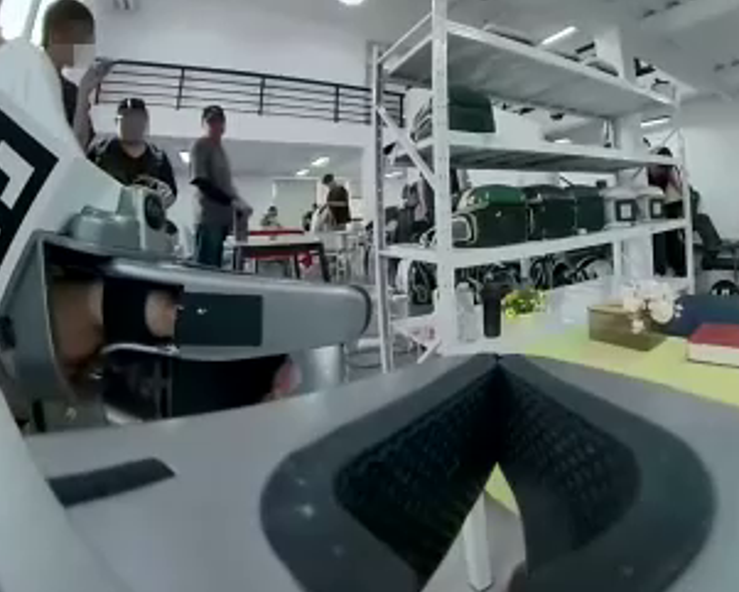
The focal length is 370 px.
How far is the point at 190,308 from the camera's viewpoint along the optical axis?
5.86 inches

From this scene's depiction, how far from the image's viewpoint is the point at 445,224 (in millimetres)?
1183

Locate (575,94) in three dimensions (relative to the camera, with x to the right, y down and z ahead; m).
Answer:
(1.152, -1.131, 1.668)

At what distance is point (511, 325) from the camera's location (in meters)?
1.453

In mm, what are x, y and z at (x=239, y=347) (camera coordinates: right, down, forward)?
(-51, 21, 157)

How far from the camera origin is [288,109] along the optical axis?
22.096 ft

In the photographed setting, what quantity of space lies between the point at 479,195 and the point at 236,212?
6.920 ft

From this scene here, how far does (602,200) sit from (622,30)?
6.180 ft

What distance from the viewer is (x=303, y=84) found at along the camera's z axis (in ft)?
21.549

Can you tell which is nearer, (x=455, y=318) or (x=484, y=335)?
(x=455, y=318)

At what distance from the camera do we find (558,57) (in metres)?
1.220

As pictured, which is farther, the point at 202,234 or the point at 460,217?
the point at 202,234

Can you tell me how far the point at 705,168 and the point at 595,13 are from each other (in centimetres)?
375.2

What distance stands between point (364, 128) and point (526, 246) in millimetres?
6712

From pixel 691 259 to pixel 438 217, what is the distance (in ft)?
6.500

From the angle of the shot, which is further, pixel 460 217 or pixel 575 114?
pixel 575 114

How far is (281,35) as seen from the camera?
19.897 ft

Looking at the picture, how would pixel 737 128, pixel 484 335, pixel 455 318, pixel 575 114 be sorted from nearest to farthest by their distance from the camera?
pixel 455 318, pixel 484 335, pixel 575 114, pixel 737 128

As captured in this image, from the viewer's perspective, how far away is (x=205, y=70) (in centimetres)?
592.7

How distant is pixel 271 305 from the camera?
6.24 inches

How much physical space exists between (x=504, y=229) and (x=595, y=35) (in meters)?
2.276

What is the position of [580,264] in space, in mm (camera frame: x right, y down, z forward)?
(1657, -182, 2649)

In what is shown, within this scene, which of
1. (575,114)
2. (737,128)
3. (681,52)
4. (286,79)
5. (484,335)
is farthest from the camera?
(286,79)
